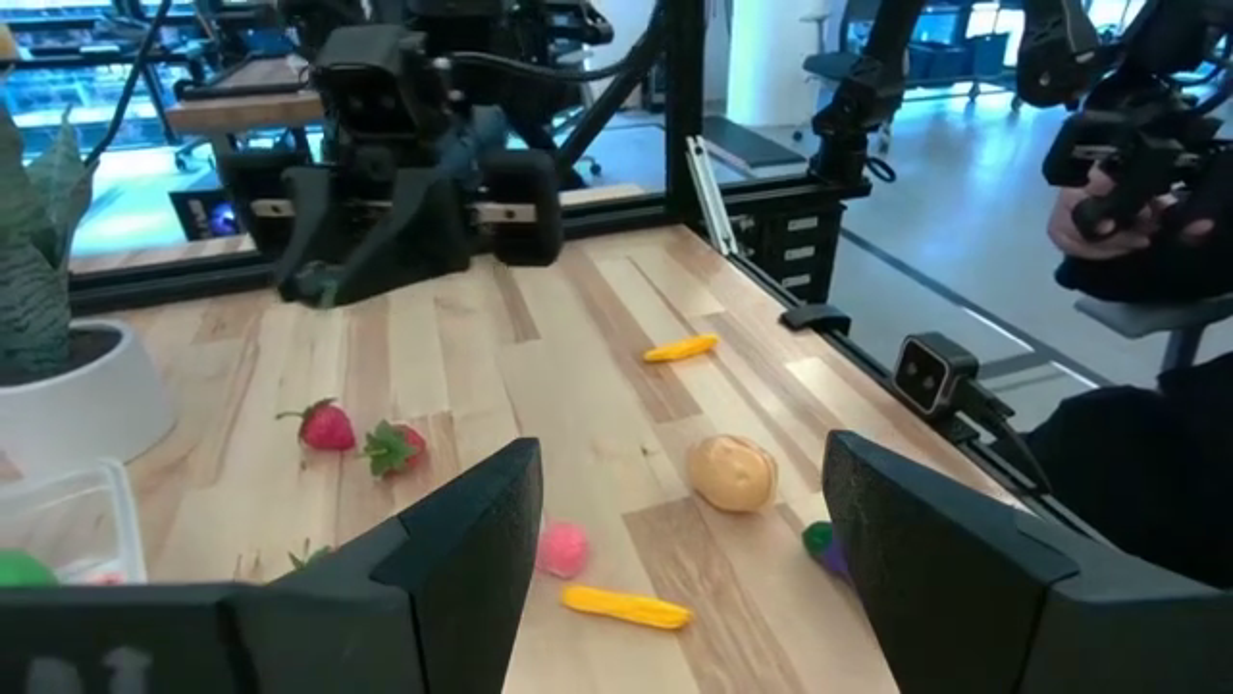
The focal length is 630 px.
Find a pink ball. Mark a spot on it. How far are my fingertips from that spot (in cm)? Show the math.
Where the fingertips would meet: at (680, 462), depth ~ 11.0 cm
Pink ball: at (563, 552), depth ~ 33.6 cm
Forward = object depth - fingertip depth = 33.6 - 11.0 = 22.6 cm
Right of the fingertips ~ -4.2 cm
Down from the fingertips ~ 8.8 cm
Distance = sqrt(forward**2 + right**2 + down**2) = sqrt(22.6**2 + (-4.2)**2 + 8.8**2) = 24.6 cm
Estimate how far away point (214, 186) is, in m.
2.102
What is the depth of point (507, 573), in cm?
8.5
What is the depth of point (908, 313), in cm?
238.7
